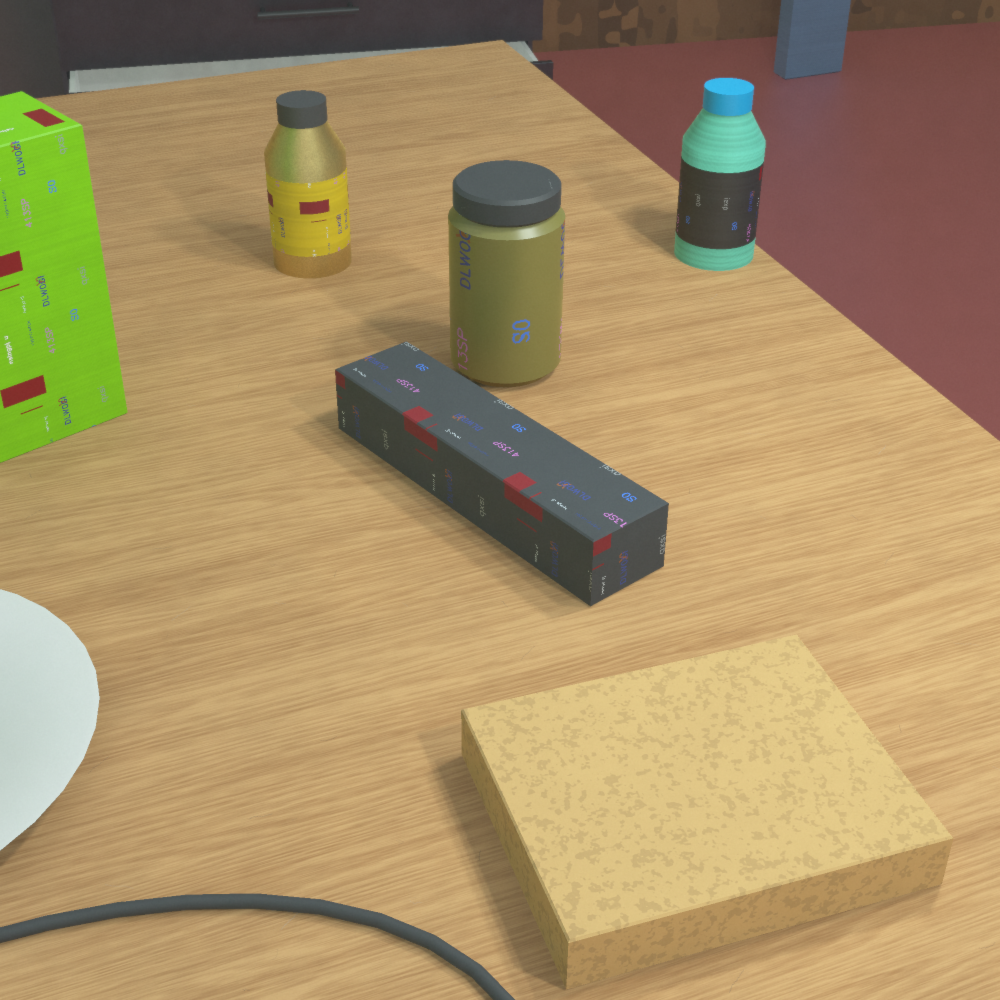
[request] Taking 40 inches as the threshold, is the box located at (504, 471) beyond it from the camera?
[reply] no
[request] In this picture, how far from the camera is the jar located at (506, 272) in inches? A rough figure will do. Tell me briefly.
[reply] The depth is 32 inches.
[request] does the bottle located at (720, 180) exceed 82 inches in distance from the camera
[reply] no
